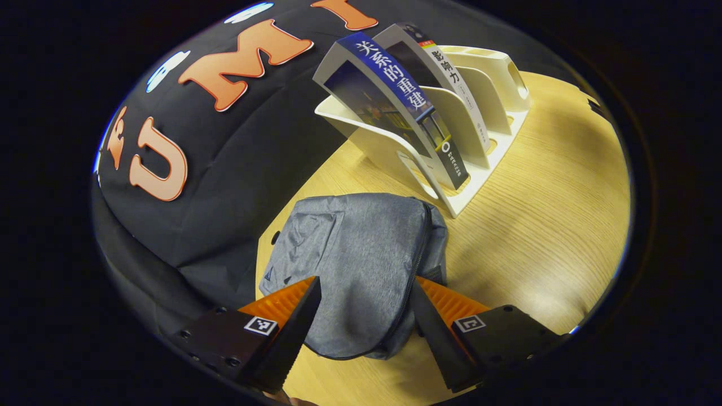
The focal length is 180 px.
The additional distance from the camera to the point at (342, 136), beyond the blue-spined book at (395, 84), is 19.5 inches.
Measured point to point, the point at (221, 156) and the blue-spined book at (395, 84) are 22.3 inches apart.
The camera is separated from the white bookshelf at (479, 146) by 7.0 inches.
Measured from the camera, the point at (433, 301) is 3.8 inches away.
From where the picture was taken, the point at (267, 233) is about 24.8 inches away.
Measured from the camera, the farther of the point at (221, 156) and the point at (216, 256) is the point at (216, 256).
